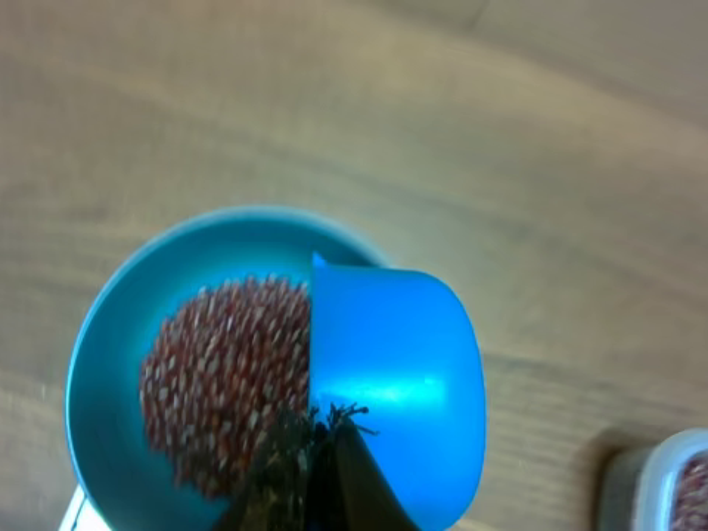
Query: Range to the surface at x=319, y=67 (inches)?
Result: 15 inches
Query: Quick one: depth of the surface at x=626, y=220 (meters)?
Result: 0.40 meters
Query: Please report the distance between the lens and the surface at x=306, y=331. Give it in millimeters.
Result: 270 millimeters
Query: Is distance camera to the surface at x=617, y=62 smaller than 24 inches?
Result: yes
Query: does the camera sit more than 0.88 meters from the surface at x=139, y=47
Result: no
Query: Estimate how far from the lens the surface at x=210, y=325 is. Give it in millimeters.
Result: 262 millimeters
